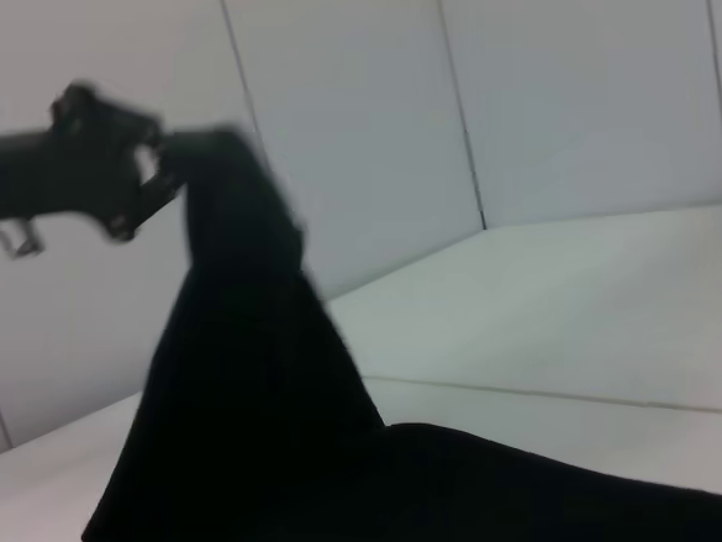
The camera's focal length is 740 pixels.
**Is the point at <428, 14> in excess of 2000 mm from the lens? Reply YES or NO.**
NO.

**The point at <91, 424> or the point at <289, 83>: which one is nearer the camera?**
The point at <91, 424>.

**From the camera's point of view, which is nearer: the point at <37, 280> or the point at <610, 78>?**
The point at <37, 280>.

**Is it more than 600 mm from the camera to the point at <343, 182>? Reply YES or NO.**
YES.

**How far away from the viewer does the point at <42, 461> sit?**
About 688 mm.

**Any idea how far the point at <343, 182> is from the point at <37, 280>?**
About 435 mm.

